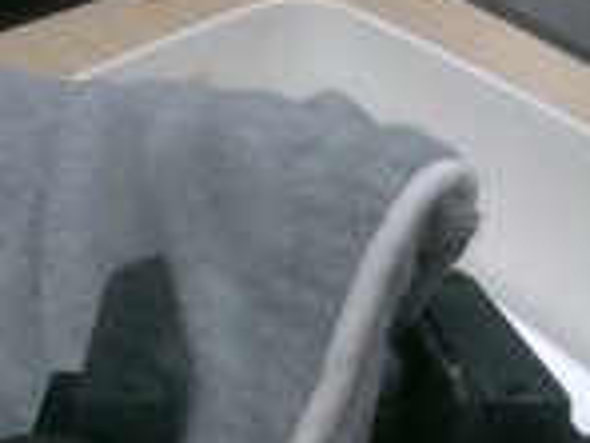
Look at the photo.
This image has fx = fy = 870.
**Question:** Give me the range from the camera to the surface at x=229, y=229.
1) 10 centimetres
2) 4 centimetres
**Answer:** 1

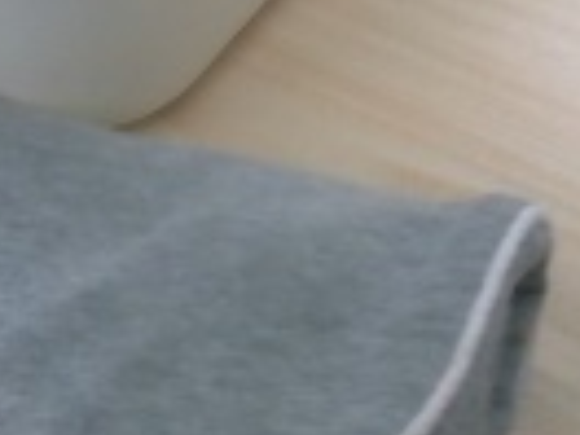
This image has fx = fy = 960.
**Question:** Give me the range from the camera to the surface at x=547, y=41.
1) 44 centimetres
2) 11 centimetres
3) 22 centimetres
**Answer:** 3

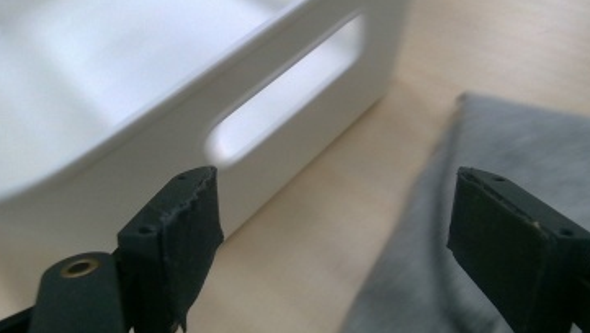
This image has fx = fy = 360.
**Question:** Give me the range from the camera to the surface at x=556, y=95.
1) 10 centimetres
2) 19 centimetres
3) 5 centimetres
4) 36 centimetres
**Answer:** 2

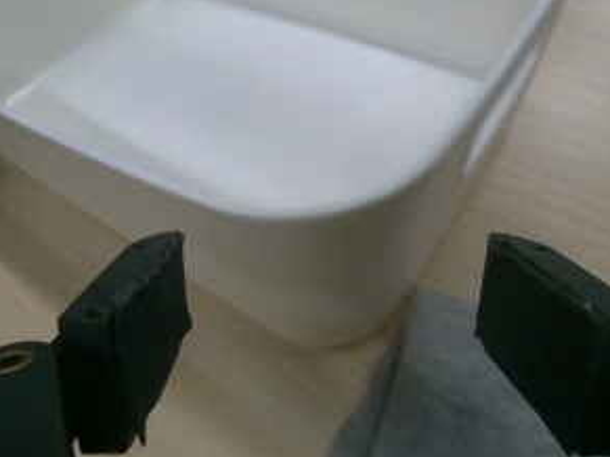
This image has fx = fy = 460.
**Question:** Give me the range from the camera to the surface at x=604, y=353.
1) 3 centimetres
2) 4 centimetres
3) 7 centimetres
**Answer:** 3

